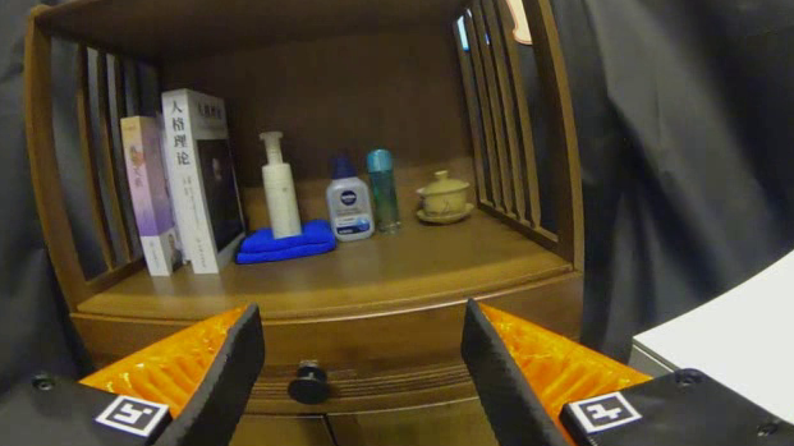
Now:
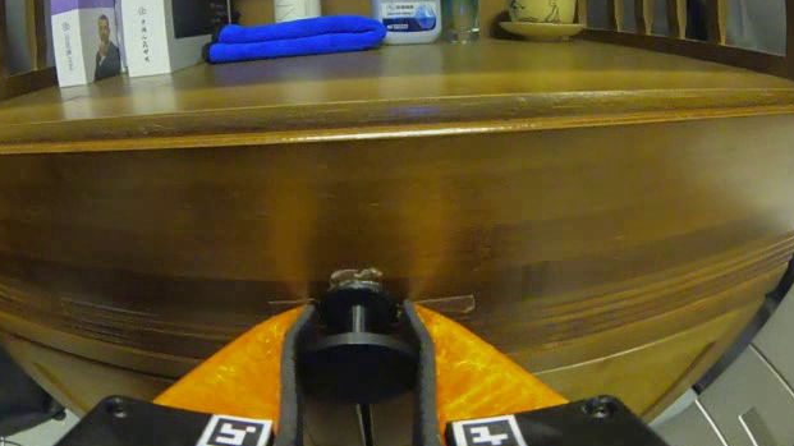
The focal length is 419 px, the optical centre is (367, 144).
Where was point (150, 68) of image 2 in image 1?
[206, 270]
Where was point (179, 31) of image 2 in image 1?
[218, 246]
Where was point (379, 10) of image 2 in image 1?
[333, 223]
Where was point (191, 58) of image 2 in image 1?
[226, 261]
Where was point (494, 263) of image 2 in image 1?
[365, 364]
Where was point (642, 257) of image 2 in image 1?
[439, 361]
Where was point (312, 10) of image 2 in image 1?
[294, 225]
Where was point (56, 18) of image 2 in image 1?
[145, 237]
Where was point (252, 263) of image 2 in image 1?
[275, 366]
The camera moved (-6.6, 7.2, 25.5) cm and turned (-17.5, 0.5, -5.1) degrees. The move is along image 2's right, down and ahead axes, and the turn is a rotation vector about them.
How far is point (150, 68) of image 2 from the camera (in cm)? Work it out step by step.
Same point in image 1: (206, 270)
Lens distortion: too large to triangulate
Depth by eye ~ 25.8 cm
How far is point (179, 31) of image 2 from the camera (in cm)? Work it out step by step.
Same point in image 1: (218, 246)
Lens distortion: too large to triangulate
Depth by eye ~ 27.4 cm
